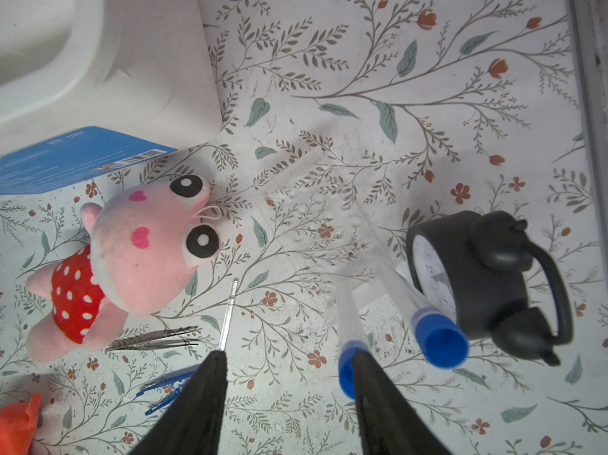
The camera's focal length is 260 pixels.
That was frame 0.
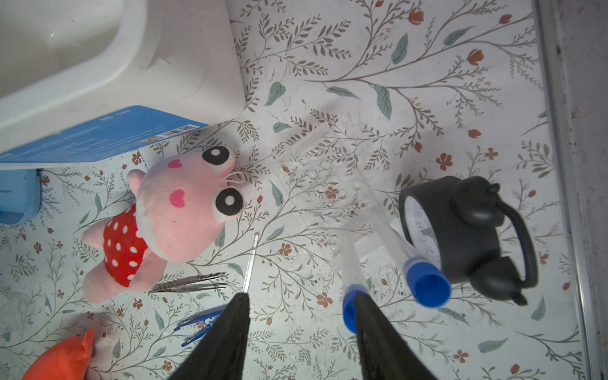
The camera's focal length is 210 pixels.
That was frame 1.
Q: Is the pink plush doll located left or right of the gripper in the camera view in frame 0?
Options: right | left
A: left
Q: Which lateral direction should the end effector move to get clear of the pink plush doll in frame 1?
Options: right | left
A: right
